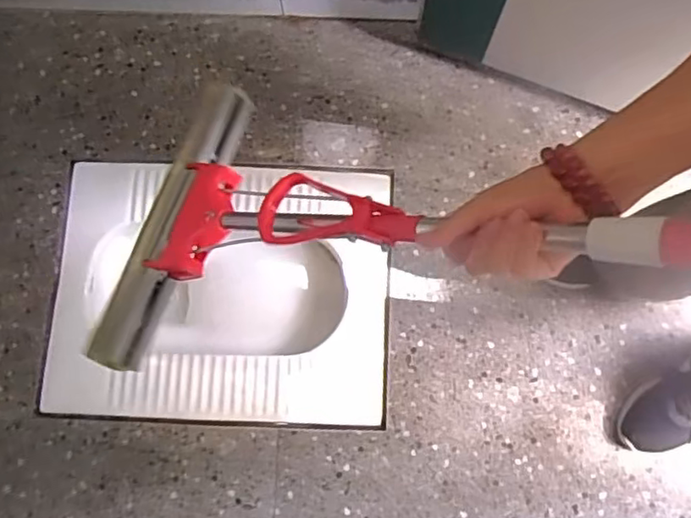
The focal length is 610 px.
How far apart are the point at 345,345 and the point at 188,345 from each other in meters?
0.29

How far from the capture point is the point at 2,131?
3.709ft

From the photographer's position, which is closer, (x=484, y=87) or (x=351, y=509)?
(x=351, y=509)

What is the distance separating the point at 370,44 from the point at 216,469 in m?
0.80

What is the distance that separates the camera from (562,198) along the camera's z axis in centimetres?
43.0

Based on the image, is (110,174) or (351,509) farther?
(110,174)

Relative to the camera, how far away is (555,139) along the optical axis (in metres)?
1.10

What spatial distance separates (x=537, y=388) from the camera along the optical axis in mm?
998

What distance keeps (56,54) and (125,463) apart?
0.76 metres

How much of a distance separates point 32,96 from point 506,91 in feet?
2.88

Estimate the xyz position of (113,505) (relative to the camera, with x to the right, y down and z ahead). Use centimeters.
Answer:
(-37.1, 39.4, 97.2)

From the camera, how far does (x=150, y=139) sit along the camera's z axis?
1.11m

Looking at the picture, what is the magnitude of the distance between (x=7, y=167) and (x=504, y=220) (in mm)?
993

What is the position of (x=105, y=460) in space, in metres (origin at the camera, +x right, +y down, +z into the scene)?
(-0.387, 0.324, 0.984)

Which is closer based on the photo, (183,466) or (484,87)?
(183,466)

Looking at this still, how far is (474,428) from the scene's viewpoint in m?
0.99

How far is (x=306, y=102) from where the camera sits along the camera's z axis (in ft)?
3.67

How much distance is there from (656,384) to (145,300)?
0.79 meters

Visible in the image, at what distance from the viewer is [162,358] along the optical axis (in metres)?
1.02

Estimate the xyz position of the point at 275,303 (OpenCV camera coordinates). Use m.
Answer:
(-0.129, 0.082, 1.134)

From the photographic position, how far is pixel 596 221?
41.1 centimetres
